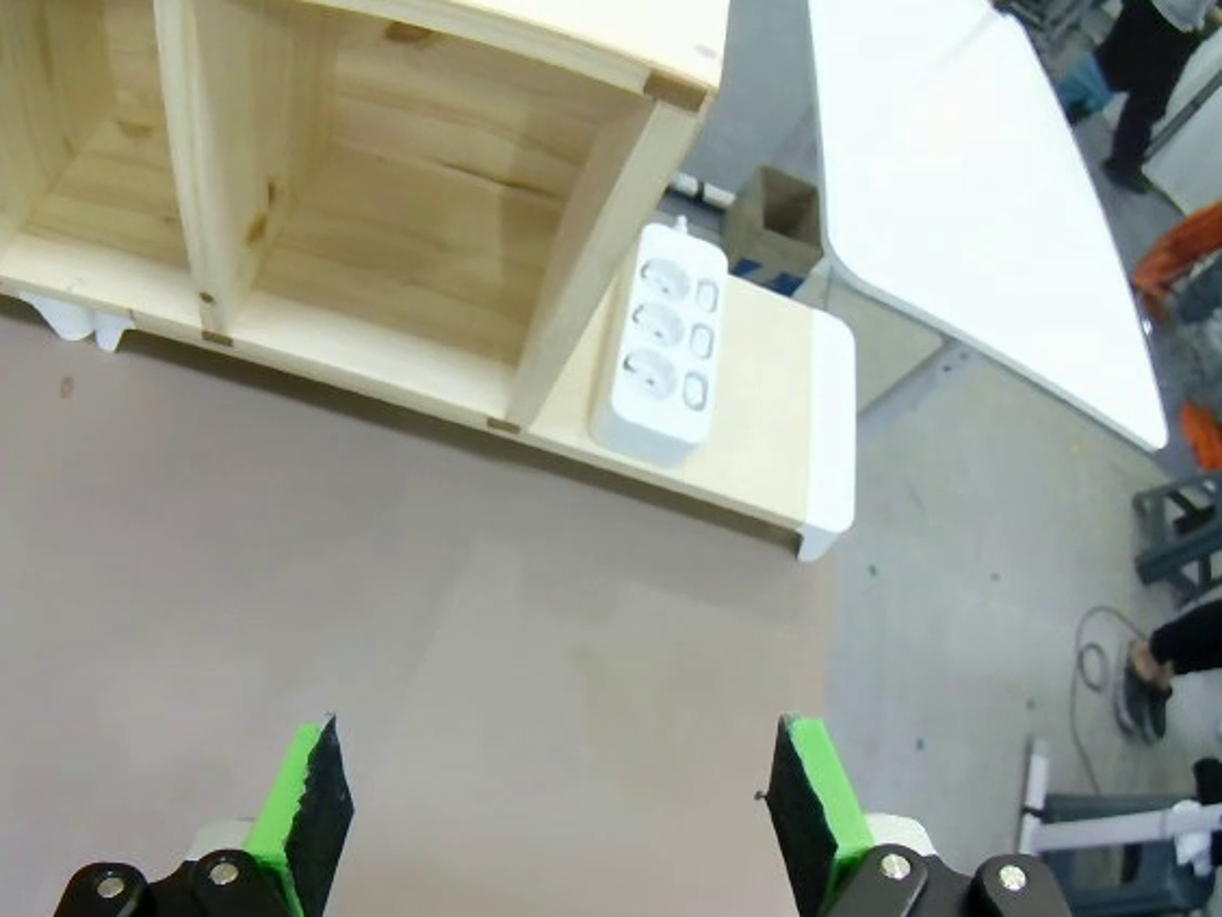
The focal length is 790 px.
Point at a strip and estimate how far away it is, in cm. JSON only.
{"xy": [666, 341], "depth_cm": 51.2}
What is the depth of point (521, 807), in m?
0.47
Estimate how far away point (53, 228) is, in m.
0.44
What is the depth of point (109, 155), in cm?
47.2
